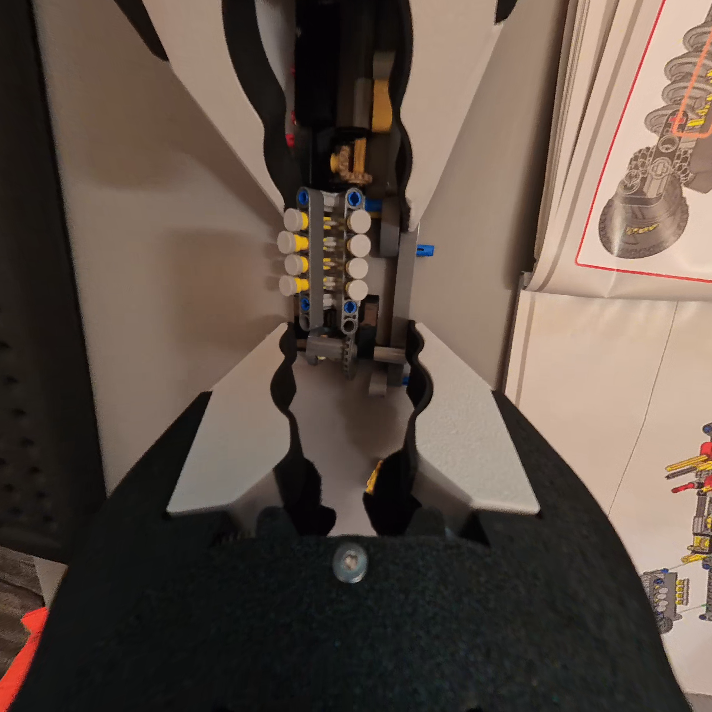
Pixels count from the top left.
Input: Please report the distance between the lens and the spot at <654, 260>.
(A) 5.5 cm
(B) 11.9 cm
Output: B
Input: How far does the spot at <224, 575> lie from the point of view of this shot?
(A) 1.1 cm
(B) 3.0 cm
(C) 4.8 cm
(D) 1.8 cm
Output: C
Input: Give me the depth of the spot at <589, 65>.
(A) 7.1 cm
(B) 10.6 cm
(C) 15.8 cm
Output: B
Input: The spot at <97, 442> or the spot at <567, 140>: which one is nearer the camera?
(A) the spot at <567, 140>
(B) the spot at <97, 442>
Output: A
Input: Find the distance between the spot at <173, 487> and the camera.
(A) 14.0 cm
(B) 6.5 cm
Output: B
